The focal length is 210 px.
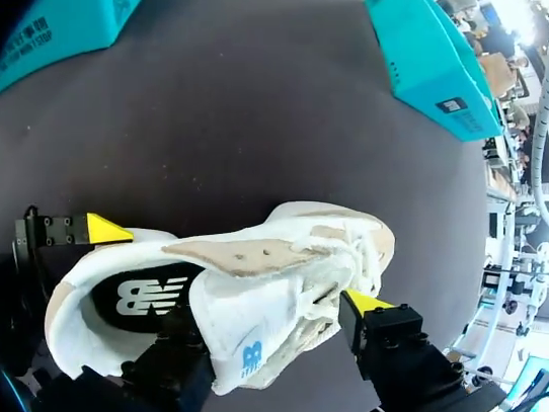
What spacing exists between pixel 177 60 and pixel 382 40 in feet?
1.173

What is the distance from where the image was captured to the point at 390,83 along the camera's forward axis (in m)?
0.281

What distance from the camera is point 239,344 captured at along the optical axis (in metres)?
0.075

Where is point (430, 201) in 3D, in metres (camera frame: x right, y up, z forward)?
(0.282, 0.010, 0.311)

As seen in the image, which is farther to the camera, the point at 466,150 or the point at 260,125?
the point at 466,150

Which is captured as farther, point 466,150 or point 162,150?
point 466,150

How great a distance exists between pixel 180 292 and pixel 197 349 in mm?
82

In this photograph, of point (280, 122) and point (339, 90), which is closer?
point (280, 122)

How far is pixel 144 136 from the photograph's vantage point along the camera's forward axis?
160 mm

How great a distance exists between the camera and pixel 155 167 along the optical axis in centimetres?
16.4

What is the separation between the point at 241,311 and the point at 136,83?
0.719ft

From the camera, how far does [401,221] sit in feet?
0.900

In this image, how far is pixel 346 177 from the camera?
0.775 feet

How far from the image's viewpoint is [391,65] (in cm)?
26.9

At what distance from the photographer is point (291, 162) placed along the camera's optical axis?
0.211 metres

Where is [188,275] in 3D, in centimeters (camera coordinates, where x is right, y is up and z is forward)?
(-6.1, -4.8, 13.7)

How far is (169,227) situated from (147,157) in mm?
65

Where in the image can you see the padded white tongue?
(260,313)
